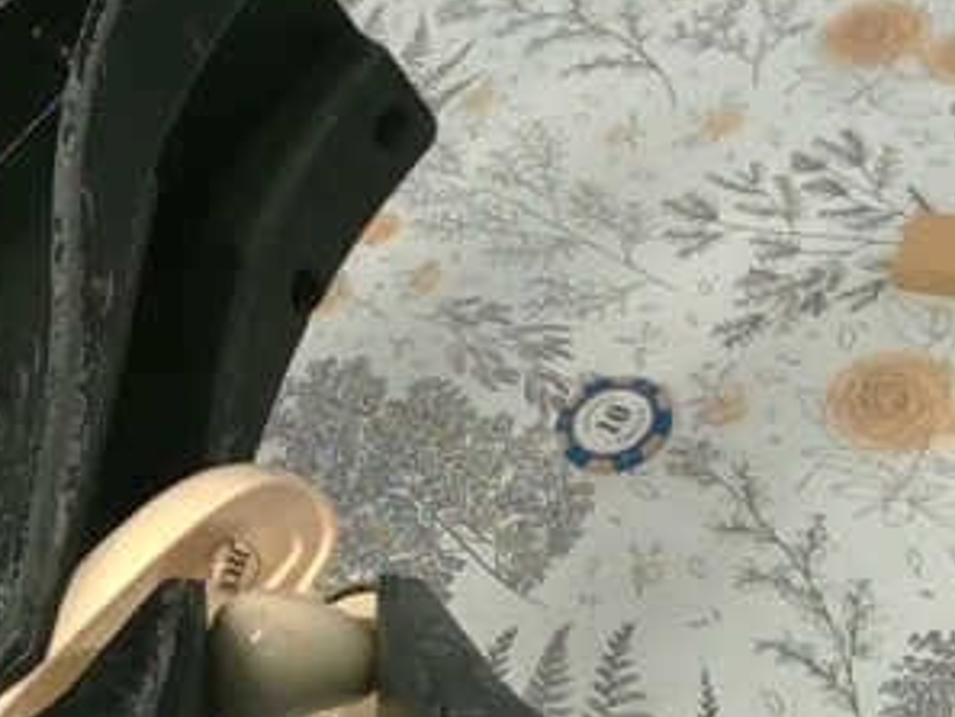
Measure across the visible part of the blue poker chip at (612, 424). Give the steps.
True size ≈ 3.9 cm
Endpoints: (557, 424), (673, 424)
Apparent size = 673 - 557 = 116 px
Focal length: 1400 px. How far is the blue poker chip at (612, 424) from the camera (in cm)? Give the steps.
Distance from the camera = focal length · true size / apparent size = 1400 · 3.9 / 116 = 47.1 cm
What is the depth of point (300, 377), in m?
0.56
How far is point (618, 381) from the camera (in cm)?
48.8
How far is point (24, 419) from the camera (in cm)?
17.4
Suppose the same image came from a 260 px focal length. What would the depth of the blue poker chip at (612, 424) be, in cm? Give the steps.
Distance from the camera = focal length · true size / apparent size = 260 · 3.9 / 116 = 8.7 cm
